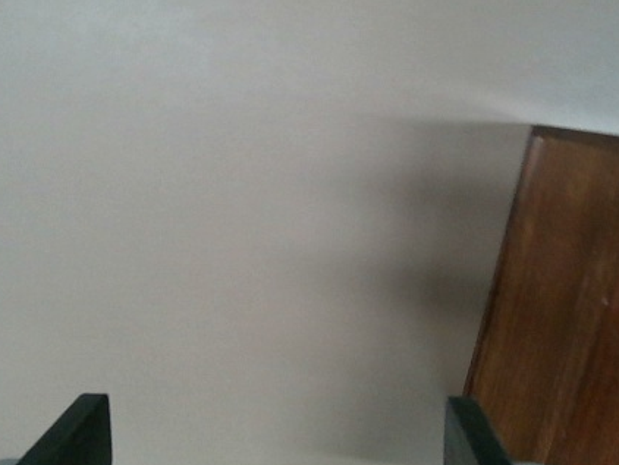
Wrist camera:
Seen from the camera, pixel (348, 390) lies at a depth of 644 mm.
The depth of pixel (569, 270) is 449 mm.
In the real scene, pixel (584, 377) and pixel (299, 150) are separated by 330 mm, point to point.
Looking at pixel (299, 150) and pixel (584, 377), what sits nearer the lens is pixel (584, 377).
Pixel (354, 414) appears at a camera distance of 651 mm.
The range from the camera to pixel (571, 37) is 554 mm.
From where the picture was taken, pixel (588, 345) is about 402 mm away.
